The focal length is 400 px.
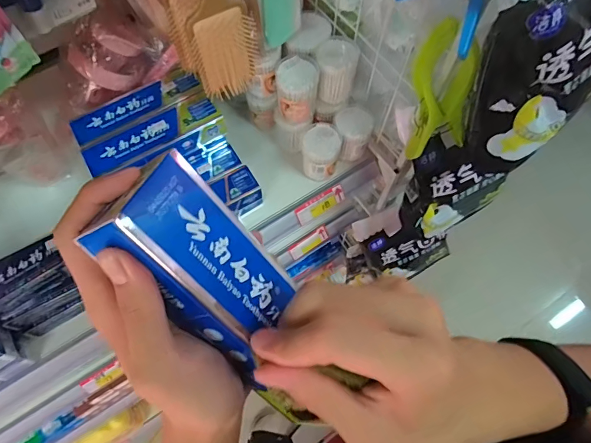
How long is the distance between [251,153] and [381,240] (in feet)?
1.046

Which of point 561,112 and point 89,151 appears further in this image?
point 89,151

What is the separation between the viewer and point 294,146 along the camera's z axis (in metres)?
0.663

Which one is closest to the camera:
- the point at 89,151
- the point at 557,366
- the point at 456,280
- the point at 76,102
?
the point at 557,366

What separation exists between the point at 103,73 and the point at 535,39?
503 millimetres

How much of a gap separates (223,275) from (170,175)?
0.058 meters

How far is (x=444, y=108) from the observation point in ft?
1.618

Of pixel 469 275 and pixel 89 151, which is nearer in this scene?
pixel 89 151

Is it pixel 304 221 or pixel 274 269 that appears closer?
pixel 274 269

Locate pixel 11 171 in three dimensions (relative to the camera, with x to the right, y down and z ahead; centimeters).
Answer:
(-43.4, -7.6, 59.2)

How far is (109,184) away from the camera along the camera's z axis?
19.8cm

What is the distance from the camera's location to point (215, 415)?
8.27 inches

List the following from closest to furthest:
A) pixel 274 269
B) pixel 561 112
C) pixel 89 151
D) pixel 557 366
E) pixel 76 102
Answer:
pixel 274 269 → pixel 557 366 → pixel 561 112 → pixel 89 151 → pixel 76 102

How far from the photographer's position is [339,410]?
20.4 centimetres

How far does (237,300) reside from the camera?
21.4 cm

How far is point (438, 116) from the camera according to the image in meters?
0.480

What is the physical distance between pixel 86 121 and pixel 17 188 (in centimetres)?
21.9

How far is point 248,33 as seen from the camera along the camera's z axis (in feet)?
1.435

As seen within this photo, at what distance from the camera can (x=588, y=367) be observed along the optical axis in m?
0.324

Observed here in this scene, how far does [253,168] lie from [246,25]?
10.31 inches

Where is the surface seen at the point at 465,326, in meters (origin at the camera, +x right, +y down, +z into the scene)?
(0.891, 0.553, 2.202)

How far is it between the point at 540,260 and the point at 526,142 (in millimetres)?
1825

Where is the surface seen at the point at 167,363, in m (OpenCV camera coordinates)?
(-0.061, 0.068, 0.189)
